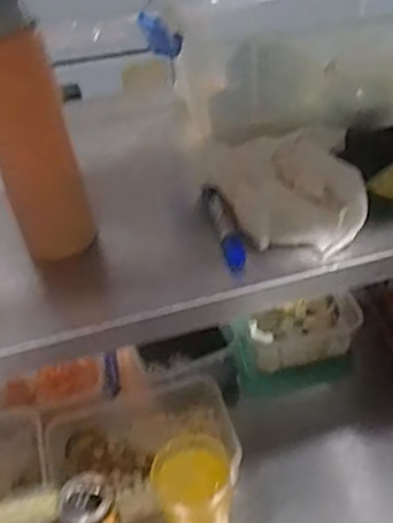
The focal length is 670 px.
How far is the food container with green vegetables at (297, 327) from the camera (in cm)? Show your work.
Edges: (248, 344), (363, 317)
Actual size ≈ 17.0 cm
Size in the image = √((363 − 248)² + (344 − 317)²) = 118 px
Depth = focal length × actual size / size in the image = 670 × 17.0 / 118 = 96.5 cm
